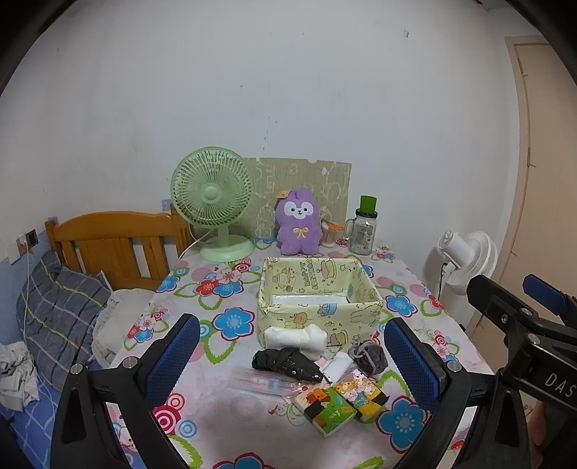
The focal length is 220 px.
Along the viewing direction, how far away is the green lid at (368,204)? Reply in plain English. Estimated at 25.4 inches.
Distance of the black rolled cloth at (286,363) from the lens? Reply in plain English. Depth: 10.9 inches.
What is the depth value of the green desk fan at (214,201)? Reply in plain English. The green desk fan at (214,201) sits about 20.2 inches away.
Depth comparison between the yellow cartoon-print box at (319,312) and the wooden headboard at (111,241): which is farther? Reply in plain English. The more distant is the wooden headboard.
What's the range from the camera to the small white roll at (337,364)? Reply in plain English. Close to 11.9 inches.
